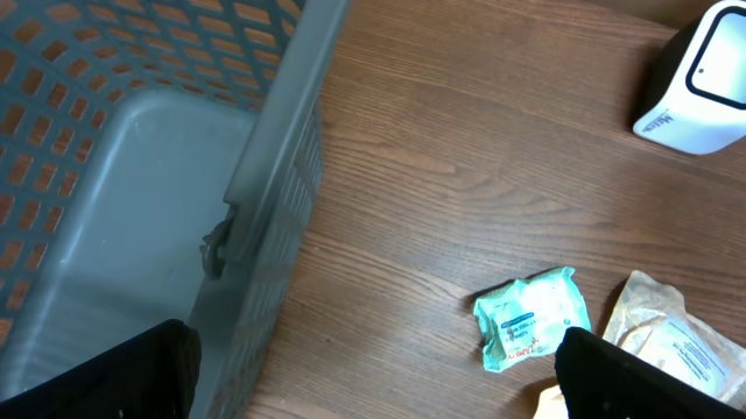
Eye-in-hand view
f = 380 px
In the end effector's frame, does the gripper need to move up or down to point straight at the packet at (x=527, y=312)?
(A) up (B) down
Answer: (B) down
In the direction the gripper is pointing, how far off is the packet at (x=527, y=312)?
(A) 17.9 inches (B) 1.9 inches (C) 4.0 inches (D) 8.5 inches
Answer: (D) 8.5 inches
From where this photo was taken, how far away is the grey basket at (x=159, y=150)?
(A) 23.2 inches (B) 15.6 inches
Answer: (B) 15.6 inches
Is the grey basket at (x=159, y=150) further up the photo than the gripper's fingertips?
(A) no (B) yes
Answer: (B) yes
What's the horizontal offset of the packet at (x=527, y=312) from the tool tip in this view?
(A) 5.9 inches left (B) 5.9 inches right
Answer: (B) 5.9 inches right
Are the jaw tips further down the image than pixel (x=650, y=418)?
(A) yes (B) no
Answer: (B) no
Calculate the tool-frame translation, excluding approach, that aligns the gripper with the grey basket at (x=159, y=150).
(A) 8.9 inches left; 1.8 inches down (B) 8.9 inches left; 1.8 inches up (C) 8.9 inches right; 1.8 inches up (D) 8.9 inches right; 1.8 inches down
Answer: (A) 8.9 inches left; 1.8 inches down
